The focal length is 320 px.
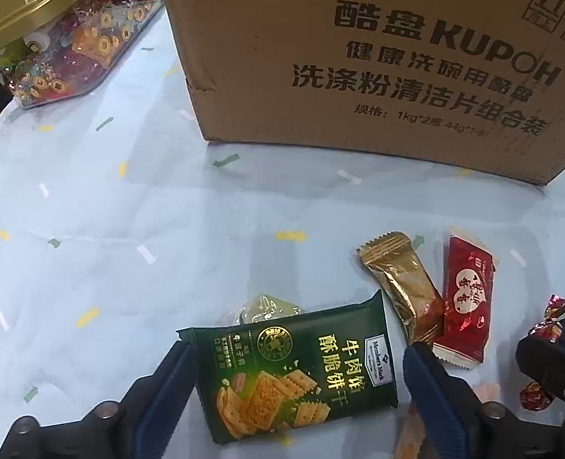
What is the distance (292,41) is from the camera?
0.376 feet

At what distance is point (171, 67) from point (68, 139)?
9.9 cm

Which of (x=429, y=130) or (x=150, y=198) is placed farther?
(x=150, y=198)

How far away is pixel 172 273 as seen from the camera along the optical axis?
0.152 metres

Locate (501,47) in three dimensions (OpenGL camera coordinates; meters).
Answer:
(0.087, 0.077, -0.093)

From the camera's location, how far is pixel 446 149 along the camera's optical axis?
0.531 feet

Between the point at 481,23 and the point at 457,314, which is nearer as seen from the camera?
the point at 481,23

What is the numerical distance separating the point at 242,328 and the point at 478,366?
0.380 ft

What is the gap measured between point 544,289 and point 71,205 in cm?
29.5

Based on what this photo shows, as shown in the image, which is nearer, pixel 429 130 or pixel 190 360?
pixel 190 360

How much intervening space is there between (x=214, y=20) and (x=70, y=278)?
150 millimetres

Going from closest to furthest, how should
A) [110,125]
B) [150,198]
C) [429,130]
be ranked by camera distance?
1. [429,130]
2. [150,198]
3. [110,125]

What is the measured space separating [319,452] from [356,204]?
0.124 metres

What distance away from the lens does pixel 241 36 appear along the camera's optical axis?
0.114 m

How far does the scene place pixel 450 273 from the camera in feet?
0.449

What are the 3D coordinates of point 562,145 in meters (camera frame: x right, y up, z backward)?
(0.159, 0.054, -0.129)

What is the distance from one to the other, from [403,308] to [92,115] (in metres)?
0.251

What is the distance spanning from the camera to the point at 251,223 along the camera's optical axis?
163 millimetres

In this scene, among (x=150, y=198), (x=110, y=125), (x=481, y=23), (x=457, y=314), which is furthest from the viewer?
(x=110, y=125)

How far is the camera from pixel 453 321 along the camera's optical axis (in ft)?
0.406

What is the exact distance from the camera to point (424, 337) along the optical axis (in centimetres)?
12.9

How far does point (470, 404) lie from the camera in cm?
6.6

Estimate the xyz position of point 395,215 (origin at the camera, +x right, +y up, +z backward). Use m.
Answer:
(0.059, 0.008, -0.162)
